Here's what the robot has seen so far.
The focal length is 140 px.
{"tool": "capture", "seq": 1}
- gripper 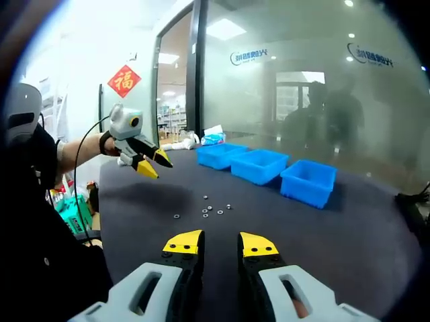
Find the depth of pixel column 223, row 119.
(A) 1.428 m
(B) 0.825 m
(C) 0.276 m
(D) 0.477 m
B
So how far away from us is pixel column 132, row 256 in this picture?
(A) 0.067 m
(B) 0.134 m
B
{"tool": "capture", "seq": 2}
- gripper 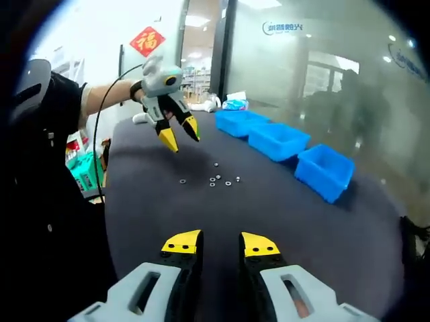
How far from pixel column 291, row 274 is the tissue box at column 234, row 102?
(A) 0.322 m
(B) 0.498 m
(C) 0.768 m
C
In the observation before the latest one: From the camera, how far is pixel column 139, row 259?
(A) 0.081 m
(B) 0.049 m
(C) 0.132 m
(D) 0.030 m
C
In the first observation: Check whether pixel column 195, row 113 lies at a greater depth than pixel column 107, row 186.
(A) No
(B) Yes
B
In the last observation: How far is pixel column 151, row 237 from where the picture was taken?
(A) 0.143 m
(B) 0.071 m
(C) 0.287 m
A
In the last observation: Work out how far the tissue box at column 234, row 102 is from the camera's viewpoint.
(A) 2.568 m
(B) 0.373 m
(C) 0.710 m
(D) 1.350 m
C
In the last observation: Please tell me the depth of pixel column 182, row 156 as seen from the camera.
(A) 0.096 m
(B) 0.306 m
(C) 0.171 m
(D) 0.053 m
B
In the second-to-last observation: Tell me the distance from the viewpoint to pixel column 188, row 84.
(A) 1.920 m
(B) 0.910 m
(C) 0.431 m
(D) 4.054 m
B
